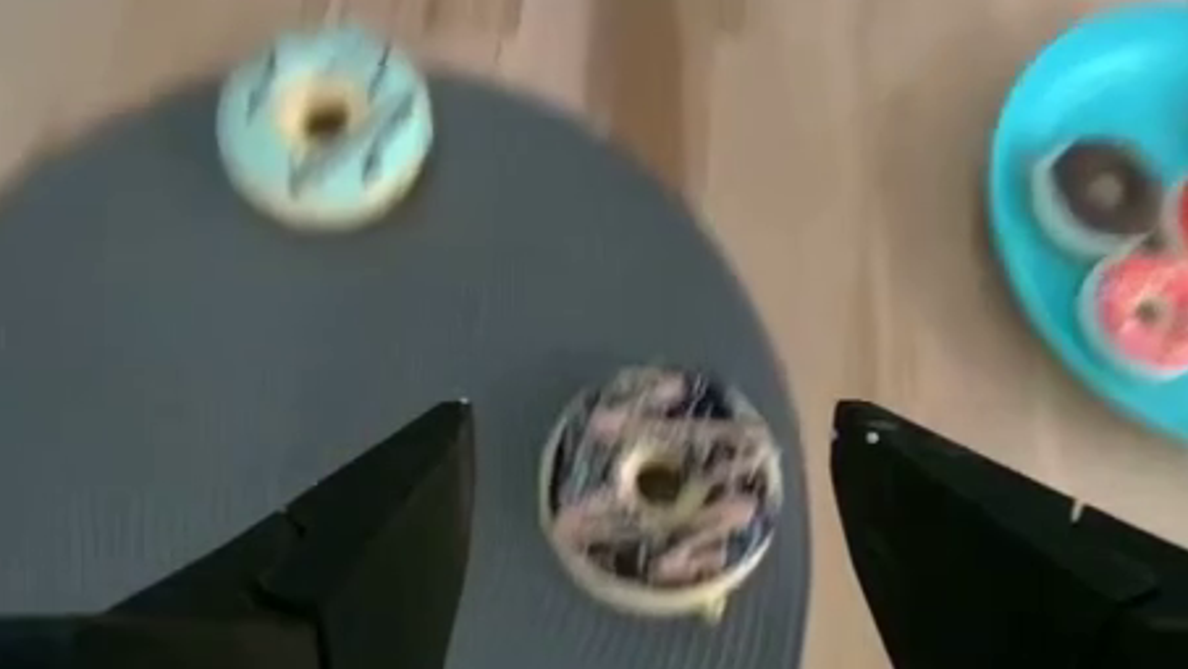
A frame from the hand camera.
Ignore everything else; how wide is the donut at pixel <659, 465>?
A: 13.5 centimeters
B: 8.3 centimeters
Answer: B
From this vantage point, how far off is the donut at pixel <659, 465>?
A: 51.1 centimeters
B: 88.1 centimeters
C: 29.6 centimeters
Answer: C
